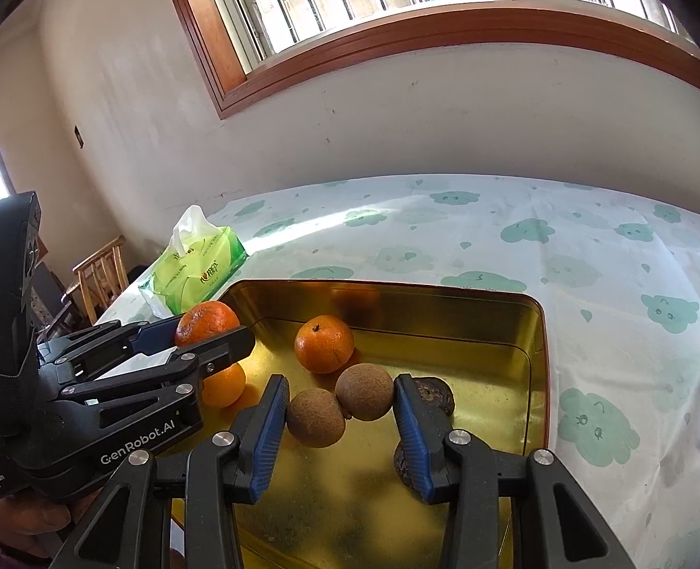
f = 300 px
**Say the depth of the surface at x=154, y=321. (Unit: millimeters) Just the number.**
341

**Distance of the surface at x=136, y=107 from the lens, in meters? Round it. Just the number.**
0.83

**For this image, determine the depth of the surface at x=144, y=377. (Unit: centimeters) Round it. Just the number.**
10

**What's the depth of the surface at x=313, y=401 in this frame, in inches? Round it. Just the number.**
4

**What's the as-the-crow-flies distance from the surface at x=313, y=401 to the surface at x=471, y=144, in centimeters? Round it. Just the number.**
53

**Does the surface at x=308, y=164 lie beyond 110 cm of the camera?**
No.

